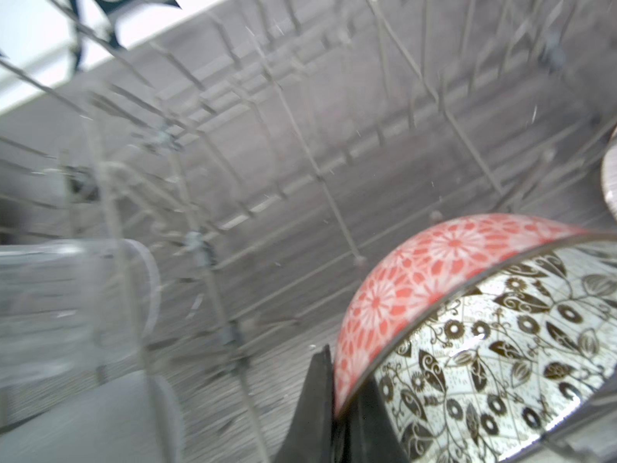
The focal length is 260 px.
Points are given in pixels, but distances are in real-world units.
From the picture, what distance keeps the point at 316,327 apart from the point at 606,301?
17.2 cm

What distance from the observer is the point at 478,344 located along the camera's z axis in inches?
4.81

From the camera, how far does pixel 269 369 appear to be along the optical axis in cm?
21.7

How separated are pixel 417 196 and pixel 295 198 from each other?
0.109m

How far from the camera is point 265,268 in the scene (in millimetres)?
236

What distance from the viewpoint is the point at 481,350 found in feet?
0.400

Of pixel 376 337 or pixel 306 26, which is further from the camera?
pixel 306 26

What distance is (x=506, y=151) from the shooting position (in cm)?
20.3

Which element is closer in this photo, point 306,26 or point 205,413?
point 205,413

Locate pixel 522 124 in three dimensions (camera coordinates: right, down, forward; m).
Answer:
(0.187, -0.087, 0.204)

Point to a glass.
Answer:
[58, 300]

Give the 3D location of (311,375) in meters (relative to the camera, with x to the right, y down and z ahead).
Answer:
(0.002, 0.043, 0.085)

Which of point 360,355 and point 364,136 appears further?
point 364,136

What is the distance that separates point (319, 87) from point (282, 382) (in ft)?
0.846

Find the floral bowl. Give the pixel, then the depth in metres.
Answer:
(499, 340), 0.119 metres

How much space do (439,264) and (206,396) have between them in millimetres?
233

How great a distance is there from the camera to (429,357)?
128 mm

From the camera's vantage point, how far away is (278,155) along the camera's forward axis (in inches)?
10.12

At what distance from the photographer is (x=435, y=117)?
22.5 centimetres
